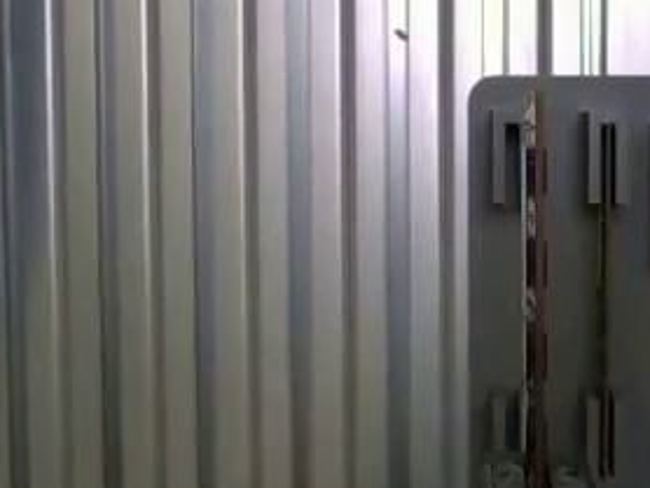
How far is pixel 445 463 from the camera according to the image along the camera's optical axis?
0.382 meters

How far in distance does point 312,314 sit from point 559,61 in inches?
5.66

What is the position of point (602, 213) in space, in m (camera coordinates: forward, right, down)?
(0.348, 0.108, -0.012)

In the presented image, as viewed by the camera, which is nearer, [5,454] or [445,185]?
[445,185]

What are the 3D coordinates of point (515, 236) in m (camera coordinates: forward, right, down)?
(0.364, 0.076, -0.003)

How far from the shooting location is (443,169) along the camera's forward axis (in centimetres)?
37.0

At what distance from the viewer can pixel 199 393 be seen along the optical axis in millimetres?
397

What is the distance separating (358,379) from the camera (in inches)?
15.15

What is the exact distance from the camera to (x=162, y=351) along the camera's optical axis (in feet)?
1.307

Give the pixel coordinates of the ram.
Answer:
(536, 302)

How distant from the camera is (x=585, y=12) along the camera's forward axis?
35.5 centimetres

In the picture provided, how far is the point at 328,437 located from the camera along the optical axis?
389mm

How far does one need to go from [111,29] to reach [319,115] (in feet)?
0.304

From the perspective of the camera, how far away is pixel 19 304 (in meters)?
0.410

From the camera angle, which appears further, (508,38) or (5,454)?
(5,454)

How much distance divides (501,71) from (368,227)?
0.083m

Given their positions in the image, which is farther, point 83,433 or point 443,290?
point 83,433

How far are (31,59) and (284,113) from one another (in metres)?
0.107
